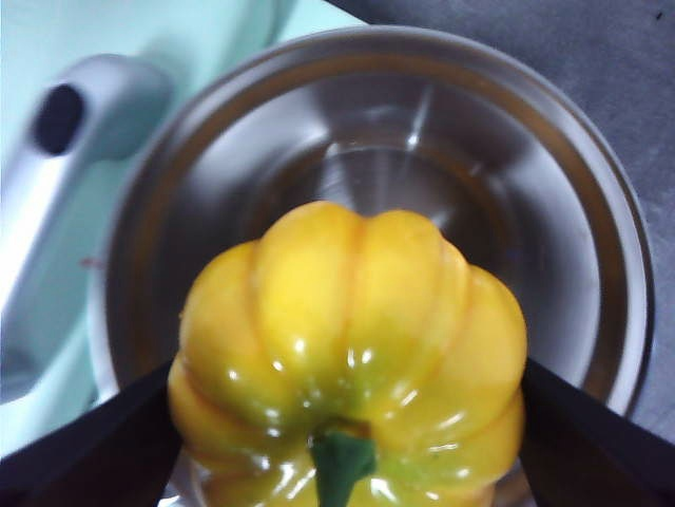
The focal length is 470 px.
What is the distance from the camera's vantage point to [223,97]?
14.7cm

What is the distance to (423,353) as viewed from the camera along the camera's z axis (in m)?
0.085

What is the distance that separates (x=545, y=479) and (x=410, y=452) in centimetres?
3.3

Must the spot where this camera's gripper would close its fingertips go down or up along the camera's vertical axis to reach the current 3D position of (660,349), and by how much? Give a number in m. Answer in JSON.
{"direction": "down", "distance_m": 0.024}

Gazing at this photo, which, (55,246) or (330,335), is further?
(55,246)

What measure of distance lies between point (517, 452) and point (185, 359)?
0.224 ft

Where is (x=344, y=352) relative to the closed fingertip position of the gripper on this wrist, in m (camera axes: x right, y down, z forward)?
(-0.001, -0.012, -0.040)

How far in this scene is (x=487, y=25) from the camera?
0.829ft

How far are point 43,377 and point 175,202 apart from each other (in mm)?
108

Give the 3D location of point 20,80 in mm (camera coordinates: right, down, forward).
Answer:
(-124, -65, 181)

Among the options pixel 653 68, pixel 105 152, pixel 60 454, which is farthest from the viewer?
pixel 653 68

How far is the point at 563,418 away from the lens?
0.089 metres

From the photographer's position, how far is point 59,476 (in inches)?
2.84

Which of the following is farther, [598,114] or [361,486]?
[598,114]

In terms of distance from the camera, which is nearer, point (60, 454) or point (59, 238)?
point (60, 454)

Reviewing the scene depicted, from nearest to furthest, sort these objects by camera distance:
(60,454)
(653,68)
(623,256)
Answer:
(60,454) → (623,256) → (653,68)

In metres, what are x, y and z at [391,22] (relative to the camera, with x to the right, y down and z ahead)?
(0.024, -0.122, 0.255)

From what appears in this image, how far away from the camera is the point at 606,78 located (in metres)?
0.249

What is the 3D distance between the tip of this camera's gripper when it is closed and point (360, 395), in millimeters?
40

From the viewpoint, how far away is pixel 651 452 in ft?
0.247

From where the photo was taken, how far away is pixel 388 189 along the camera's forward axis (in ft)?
0.711

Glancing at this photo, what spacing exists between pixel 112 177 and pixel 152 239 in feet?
0.151

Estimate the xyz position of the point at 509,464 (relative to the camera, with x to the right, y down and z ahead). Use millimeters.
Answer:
(32, 41, 93)

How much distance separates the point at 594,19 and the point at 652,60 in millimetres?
37

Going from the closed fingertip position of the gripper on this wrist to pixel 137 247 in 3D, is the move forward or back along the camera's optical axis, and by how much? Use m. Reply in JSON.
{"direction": "forward", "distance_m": 0.024}

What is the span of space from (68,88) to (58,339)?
102mm

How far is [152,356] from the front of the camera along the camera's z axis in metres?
0.155
